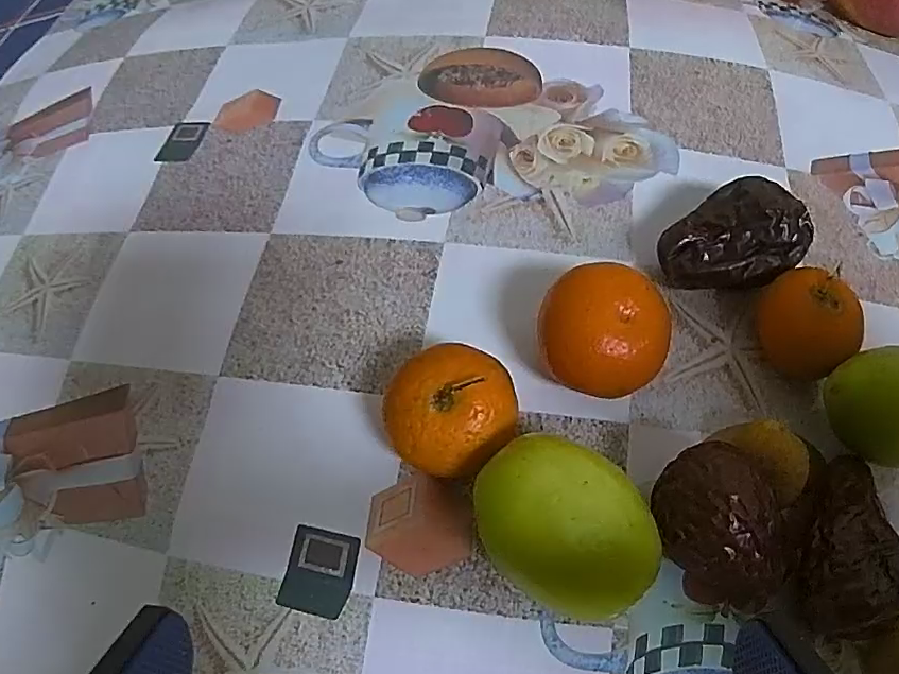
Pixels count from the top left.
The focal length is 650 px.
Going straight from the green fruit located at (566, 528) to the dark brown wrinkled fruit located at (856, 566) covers 7.9 cm.
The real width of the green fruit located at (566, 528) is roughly 5.0 cm.
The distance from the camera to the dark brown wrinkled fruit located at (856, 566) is 14.3 cm.
